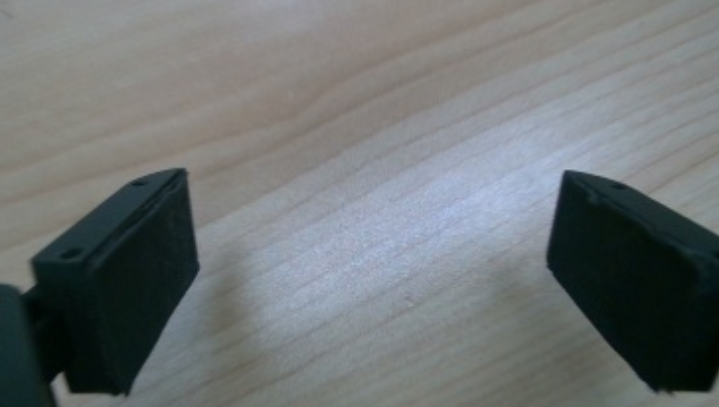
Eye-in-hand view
The depth at the spot at (50, 295) is 6.2 centimetres.
The spot at (642, 325) is at a depth of 7.3 centimetres.
Taking depth into account, the spot at (642, 325) and the spot at (320, 34) are 12.3 centimetres apart.
Of the spot at (597, 390) and the spot at (639, 127), the shallower in depth is the spot at (597, 390).
Looking through the camera, the spot at (376, 91) is about 13.6 centimetres away.
